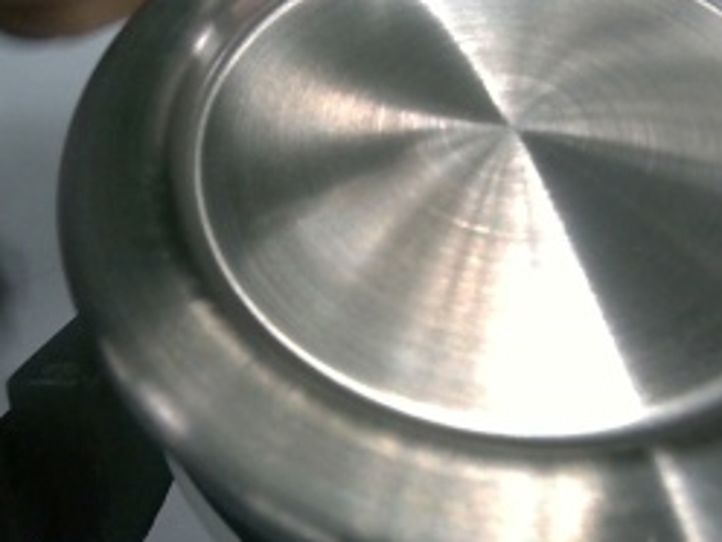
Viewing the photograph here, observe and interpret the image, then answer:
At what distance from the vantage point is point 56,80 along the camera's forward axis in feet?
1.12

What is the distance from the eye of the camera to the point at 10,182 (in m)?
0.29

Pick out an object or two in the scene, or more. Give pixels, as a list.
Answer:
- lid [516,190]

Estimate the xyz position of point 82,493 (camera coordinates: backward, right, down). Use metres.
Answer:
(-0.072, -0.030, 0.024)

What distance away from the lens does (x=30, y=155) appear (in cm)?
30.3

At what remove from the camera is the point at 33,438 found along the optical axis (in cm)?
7.1

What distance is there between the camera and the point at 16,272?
257mm

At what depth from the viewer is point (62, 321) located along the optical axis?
0.787 feet

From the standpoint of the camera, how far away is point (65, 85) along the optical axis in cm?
33.8

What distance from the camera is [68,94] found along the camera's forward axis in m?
0.33
